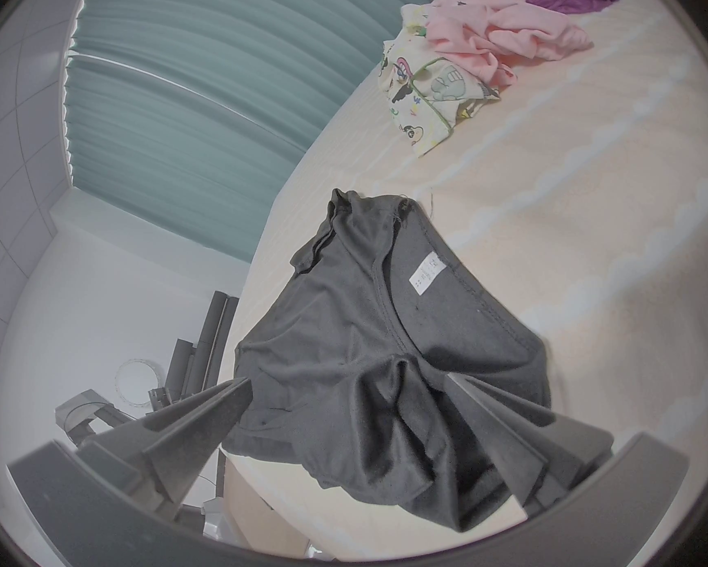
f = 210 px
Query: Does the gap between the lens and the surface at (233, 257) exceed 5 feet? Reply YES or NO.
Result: YES
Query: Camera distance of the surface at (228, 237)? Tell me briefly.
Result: Roughly 6.9 feet.
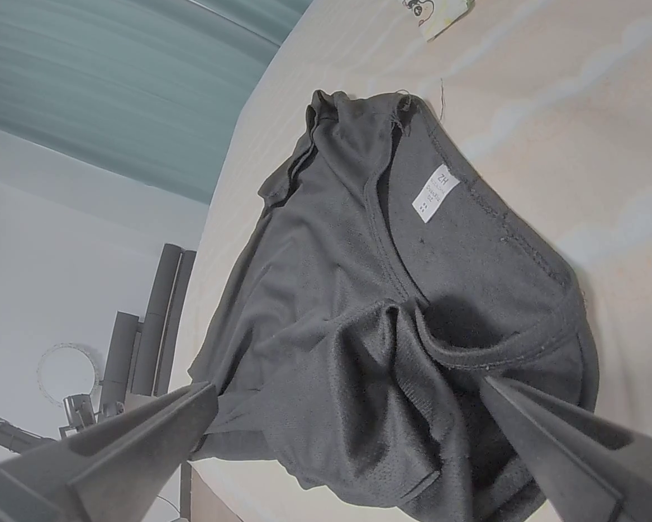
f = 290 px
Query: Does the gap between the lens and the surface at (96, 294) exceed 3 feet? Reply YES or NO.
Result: YES
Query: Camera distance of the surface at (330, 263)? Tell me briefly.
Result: Roughly 0.7 feet.
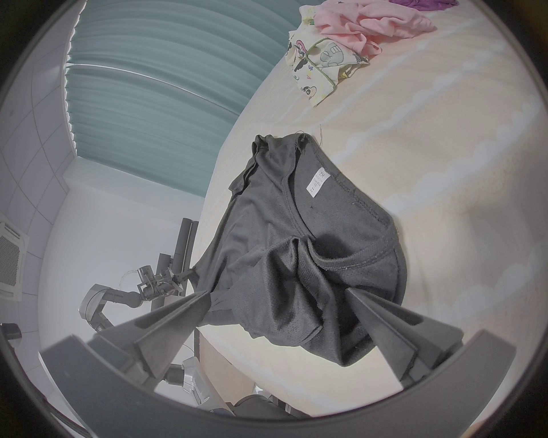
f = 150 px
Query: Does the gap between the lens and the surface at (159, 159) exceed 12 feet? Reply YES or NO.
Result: NO
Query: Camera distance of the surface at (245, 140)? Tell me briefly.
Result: Roughly 1.7 feet.
